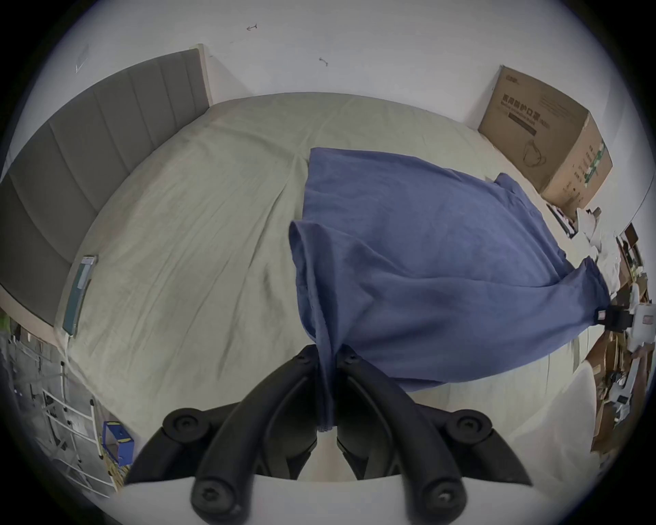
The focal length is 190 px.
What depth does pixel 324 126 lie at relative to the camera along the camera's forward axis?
40.5 centimetres

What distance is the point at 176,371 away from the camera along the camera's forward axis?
0.432ft

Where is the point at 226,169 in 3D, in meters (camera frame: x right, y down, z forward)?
(-0.183, -0.169, 0.293)

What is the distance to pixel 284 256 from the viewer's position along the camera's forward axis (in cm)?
20.6

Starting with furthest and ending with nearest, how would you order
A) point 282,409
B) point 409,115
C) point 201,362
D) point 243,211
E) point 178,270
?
point 409,115
point 243,211
point 178,270
point 201,362
point 282,409

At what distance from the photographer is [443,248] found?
21.6cm

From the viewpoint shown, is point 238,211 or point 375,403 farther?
point 238,211

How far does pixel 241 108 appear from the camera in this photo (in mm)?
532

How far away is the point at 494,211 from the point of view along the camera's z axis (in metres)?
0.266

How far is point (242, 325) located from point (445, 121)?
1049mm

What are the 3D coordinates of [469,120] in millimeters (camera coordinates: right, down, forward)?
(806, -816, 705)

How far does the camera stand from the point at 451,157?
388 mm

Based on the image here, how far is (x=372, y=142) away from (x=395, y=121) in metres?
0.251

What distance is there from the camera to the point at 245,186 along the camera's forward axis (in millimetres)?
266

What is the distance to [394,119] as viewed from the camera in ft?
1.630

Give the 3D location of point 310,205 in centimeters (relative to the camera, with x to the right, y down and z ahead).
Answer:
(-2.3, -7.2, 23.3)

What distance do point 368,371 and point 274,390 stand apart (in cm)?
4.0

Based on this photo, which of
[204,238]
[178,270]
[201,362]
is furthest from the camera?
[204,238]

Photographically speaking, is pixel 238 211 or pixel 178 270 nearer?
pixel 178 270

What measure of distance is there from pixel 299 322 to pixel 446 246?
0.197m

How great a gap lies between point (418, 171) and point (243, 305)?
0.342 meters

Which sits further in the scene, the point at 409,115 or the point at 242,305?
the point at 409,115

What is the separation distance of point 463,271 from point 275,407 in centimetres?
24.0
